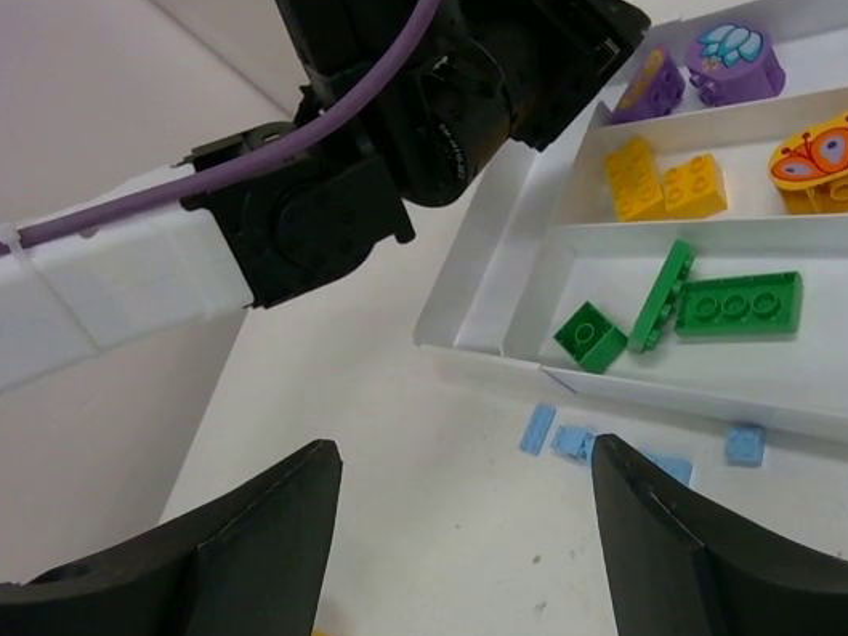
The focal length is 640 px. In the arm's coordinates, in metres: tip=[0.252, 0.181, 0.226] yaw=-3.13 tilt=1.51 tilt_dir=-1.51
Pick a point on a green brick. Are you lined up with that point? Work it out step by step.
Green brick: pixel (743, 306)
Going straight down, the gripper lands at: (773, 619)
Gap right in the image ≈ 0.033 m (measured in the arm's xy plane; from this camera angle, the point appears left of the landing spot)
Gap up in the image ≈ 0.151 m
Image right, in the arm's axes = (cos(yaw), sin(yaw)) = (cos(-3.13), sin(-3.13)) = (-1.000, -0.012)
Image up, in the arm's axes = (-sin(yaw), cos(yaw)) = (0.012, -1.000)
Move = gap right × image right + gap up × image up = 0.033 × (-1.000, -0.012) + 0.151 × (0.012, -1.000) = (-0.031, -0.151) m
Goal = tip + move = (0.252, 0.181) + (-0.031, -0.151) = (0.221, 0.030) m
Distance to move = √((-0.031)² + (-0.151)²) = 0.154 m
Lined up (within 0.02 m)? 0.154 ≥ 0.02, so no
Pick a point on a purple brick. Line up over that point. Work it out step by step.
Purple brick: pixel (731, 63)
Going straight down, the gripper lands at: (773, 619)
Gap right in the image ≈ 0.077 m (measured in the arm's xy plane; from this camera angle, the point appears left of the landing spot)
Gap up in the image ≈ 0.304 m
Image right, in the arm's axes = (cos(yaw), sin(yaw)) = (cos(-3.13), sin(-3.13)) = (-1.000, -0.012)
Image up, in the arm's axes = (-sin(yaw), cos(yaw)) = (0.012, -1.000)
Move = gap right × image right + gap up × image up = 0.077 × (-1.000, -0.012) + 0.304 × (0.012, -1.000) = (-0.073, -0.305) m
Goal = tip + move = (0.252, 0.181) + (-0.073, -0.305) = (0.179, -0.124) m
Distance to move = √((-0.073)² + (-0.305)²) = 0.314 m
Lined up already (within 0.02 m)? 0.314 ≥ 0.02, so no
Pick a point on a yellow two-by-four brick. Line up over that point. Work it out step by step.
Yellow two-by-four brick: pixel (632, 172)
Going straight down, the gripper lands at: (773, 619)
Gap right in the image ≈ -0.004 m
Gap up in the image ≈ 0.277 m
Image right, in the arm's axes = (cos(yaw), sin(yaw)) = (cos(-3.13), sin(-3.13)) = (-1.000, -0.012)
Image up, in the arm's axes = (-sin(yaw), cos(yaw)) = (0.012, -1.000)
Move = gap right × image right + gap up × image up = -0.004 × (-1.000, -0.012) + 0.277 × (0.012, -1.000) = (0.007, -0.277) m
Goal = tip + move = (0.252, 0.181) + (0.007, -0.277) = (0.259, -0.096) m
Distance to move = √(0.007² + (-0.277)²) = 0.277 m
Lined up already (within 0.02 m)? 0.277 ≥ 0.02, so no
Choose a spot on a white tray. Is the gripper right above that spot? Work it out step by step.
White tray: pixel (481, 284)
Going straight down, the gripper lands at: (773, 619)
Gap right in the image ≈ -0.151 m
Gap up in the image ≈ 0.280 m
Image right, in the arm's axes = (cos(yaw), sin(yaw)) = (cos(-3.13), sin(-3.13)) = (-1.000, -0.012)
Image up, in the arm's axes = (-sin(yaw), cos(yaw)) = (0.012, -1.000)
Move = gap right × image right + gap up × image up = -0.151 × (-1.000, -0.012) + 0.280 × (0.012, -1.000) = (0.154, -0.278) m
Goal = tip + move = (0.252, 0.181) + (0.154, -0.278) = (0.406, -0.097) m
Distance to move = √(0.154² + (-0.278)²) = 0.318 m
Lined up (within 0.02 m)? 0.318 ≥ 0.02, so no
